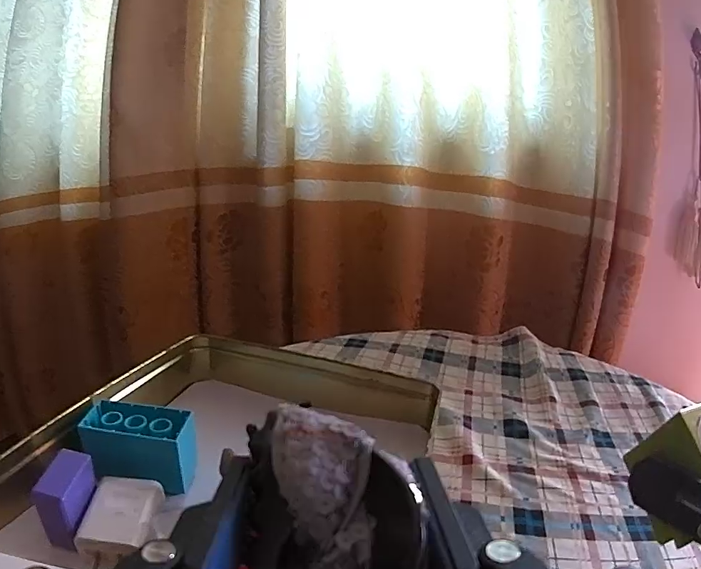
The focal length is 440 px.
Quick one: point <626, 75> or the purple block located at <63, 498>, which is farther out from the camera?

point <626, 75>

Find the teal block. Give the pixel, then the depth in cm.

<140, 446>, 19.9 centimetres

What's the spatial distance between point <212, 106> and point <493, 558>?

about 77.4 centimetres

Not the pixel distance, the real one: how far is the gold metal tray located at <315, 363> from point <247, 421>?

about 6.5 centimetres

